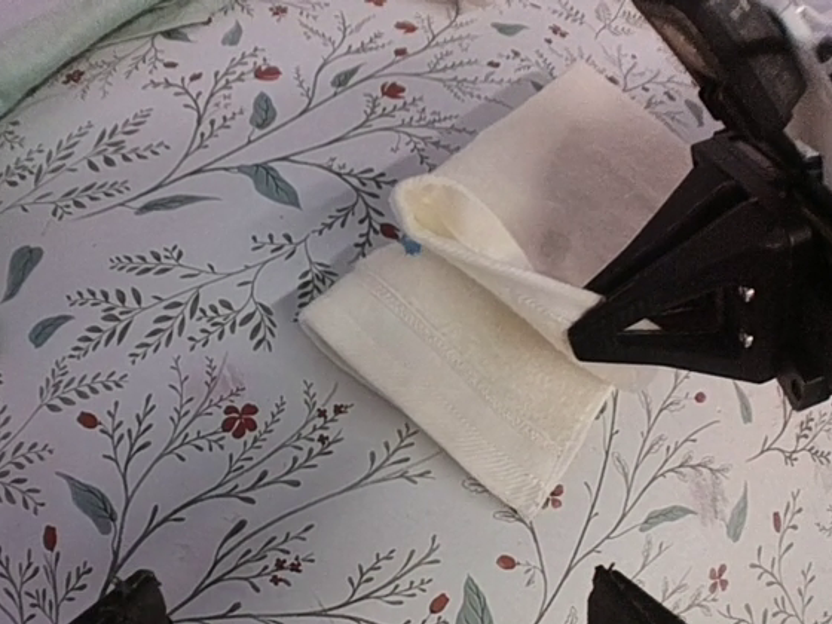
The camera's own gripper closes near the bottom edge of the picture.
The sideways correction needed to align the end effector with the towel located at column 455, row 330 is three centimetres to the right.
Looking down the gripper's axis, the fingertips are behind the towel located at column 455, row 330 by twelve centimetres.
